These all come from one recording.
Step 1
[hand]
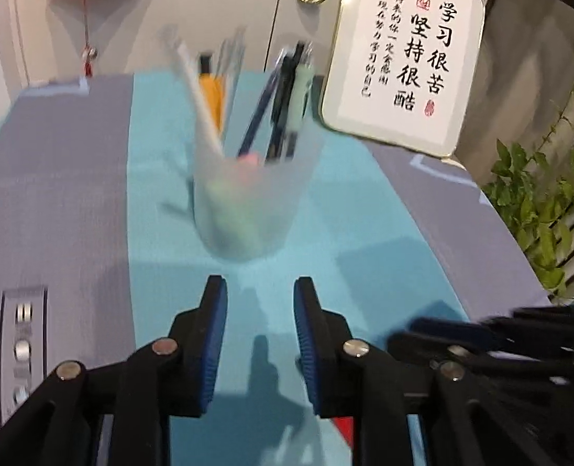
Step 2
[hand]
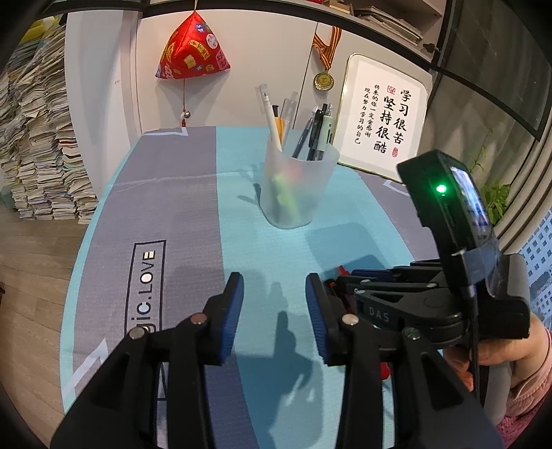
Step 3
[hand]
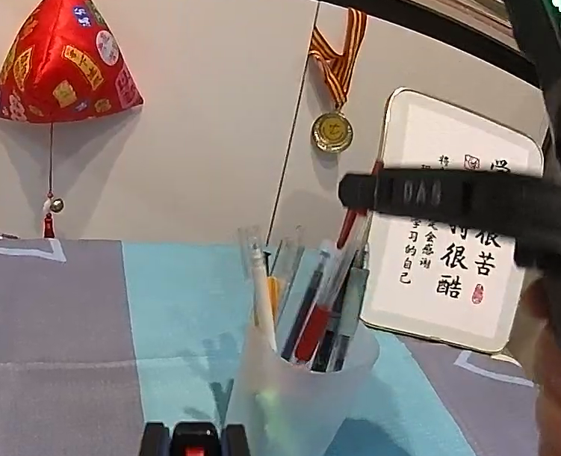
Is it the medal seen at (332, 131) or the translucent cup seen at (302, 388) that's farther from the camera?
The medal.
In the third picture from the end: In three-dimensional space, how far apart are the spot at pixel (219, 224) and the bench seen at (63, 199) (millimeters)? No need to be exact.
144 mm.
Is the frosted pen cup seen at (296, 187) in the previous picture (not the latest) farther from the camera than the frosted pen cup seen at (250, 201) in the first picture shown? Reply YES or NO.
YES.
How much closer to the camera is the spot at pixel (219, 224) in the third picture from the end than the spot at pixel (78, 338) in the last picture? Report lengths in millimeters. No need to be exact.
127 mm.
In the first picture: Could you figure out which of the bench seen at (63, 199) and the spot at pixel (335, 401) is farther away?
The bench seen at (63, 199).
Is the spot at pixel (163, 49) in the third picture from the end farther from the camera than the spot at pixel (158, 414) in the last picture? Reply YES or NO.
YES.
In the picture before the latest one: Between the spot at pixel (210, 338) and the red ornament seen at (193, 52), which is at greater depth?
The red ornament seen at (193, 52).
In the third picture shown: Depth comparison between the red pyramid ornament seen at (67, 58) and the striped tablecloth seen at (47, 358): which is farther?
The red pyramid ornament.
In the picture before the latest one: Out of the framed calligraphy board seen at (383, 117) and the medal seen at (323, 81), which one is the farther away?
The medal.
